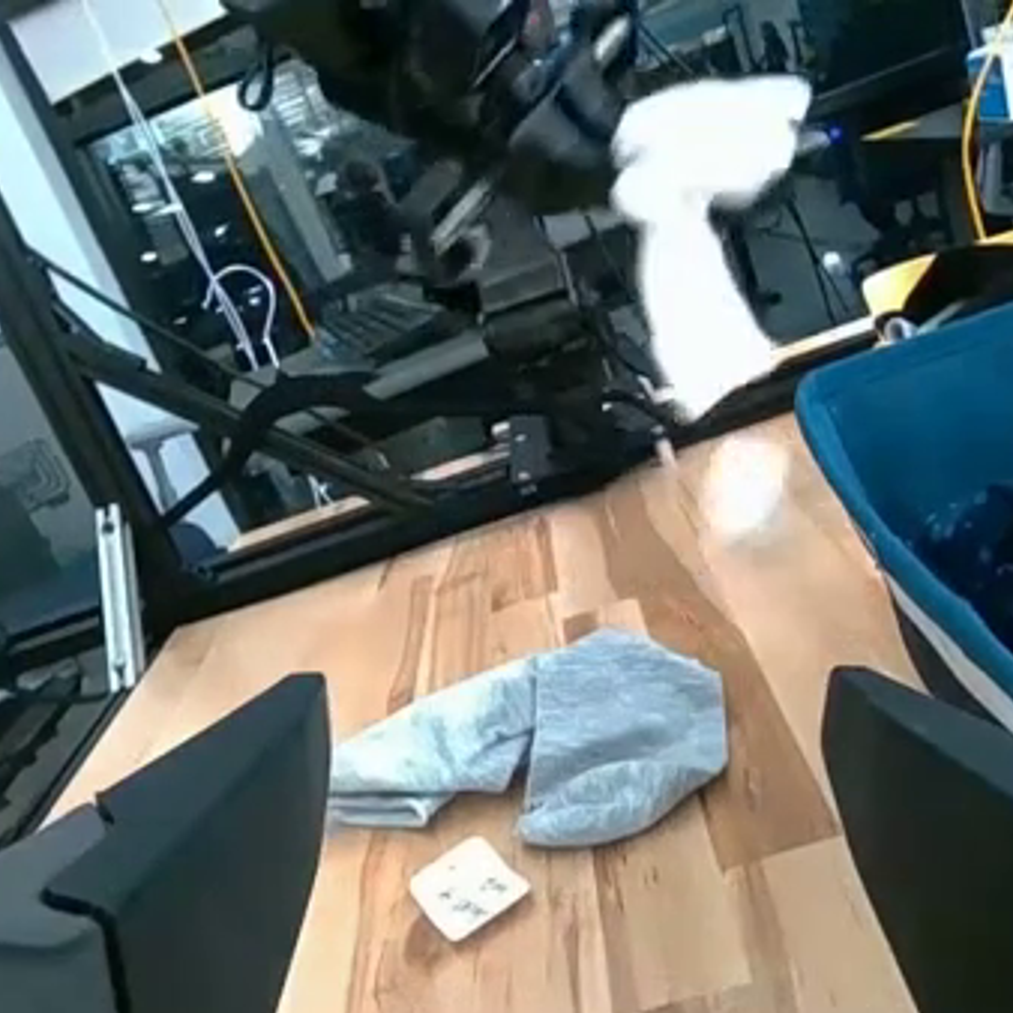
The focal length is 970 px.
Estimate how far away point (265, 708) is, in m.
0.09
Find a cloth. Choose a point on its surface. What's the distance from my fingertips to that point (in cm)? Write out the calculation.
Where the fingertips would meet: at (600, 706), depth ≈ 10.9 cm
Cloth: at (597, 708), depth ≈ 42.1 cm
Forward = object depth - fingertip depth = 42.1 - 10.9 = 31.2 cm
Right of the fingertips ≈ 2.9 cm
Down from the fingertips ≈ 5.4 cm
Distance = sqrt(forward^2 + right^2 + down^2) = sqrt(31.2^2 + 2.9^2 + 5.4^2) = 31.8 cm
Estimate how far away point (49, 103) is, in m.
3.14
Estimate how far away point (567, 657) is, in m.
0.45
